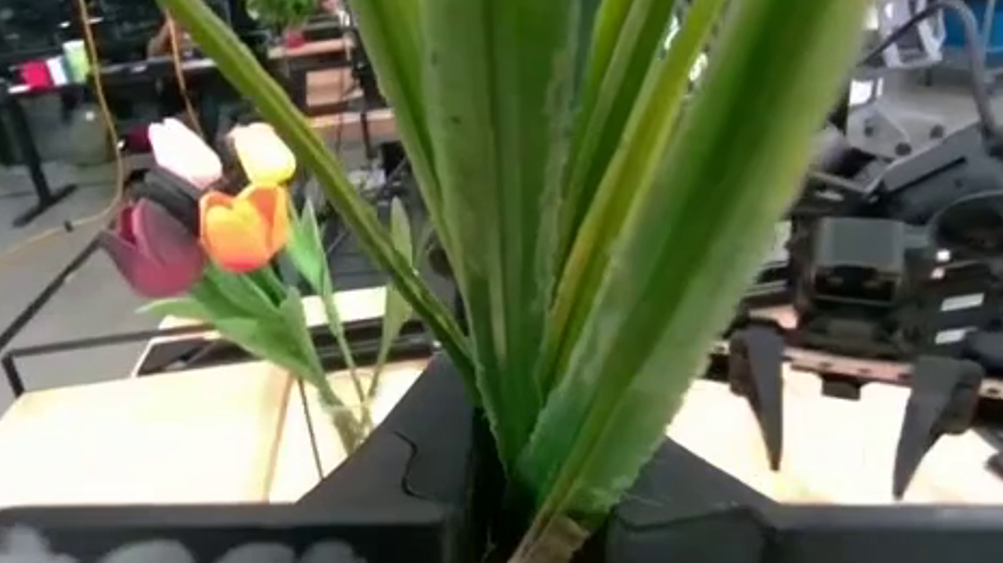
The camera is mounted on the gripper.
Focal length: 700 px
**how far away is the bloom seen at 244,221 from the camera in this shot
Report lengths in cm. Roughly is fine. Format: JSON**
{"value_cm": 33}

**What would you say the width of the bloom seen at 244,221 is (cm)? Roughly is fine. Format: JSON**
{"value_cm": 4}

